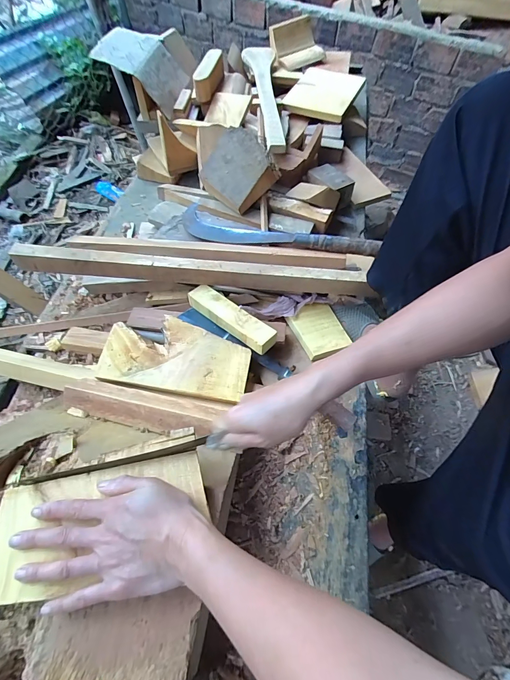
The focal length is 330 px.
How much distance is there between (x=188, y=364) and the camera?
545 mm

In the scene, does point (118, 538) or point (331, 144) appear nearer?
point (118, 538)

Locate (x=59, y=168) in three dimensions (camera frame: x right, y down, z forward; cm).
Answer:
(-105.5, -93.0, 176.7)

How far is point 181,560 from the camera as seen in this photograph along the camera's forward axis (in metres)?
0.28

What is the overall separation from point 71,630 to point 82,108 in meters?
2.33

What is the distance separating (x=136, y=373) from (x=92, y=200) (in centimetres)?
150.3

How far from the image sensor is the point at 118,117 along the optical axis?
198.3 centimetres

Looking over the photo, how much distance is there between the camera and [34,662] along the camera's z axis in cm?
29.4

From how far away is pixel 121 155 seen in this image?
180.8 centimetres

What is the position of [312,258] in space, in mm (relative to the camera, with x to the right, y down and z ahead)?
(116, -163, 652)

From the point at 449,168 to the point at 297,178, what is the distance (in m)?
0.55

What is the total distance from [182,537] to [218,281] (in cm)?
43.5

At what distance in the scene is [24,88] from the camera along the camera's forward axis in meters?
1.55

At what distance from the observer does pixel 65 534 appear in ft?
1.02

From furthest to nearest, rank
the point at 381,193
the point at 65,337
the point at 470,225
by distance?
the point at 381,193, the point at 65,337, the point at 470,225

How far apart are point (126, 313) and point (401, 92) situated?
184.3cm

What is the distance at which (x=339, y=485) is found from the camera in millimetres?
523

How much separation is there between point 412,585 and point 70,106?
8.498ft

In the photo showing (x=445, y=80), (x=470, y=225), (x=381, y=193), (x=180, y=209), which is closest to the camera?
(x=470, y=225)

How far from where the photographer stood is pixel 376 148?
188.2 centimetres

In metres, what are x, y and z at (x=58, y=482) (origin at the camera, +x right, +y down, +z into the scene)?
(-0.210, 0.153, 0.350)

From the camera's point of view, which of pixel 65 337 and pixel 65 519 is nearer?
pixel 65 519

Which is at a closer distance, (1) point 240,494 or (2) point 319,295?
(1) point 240,494
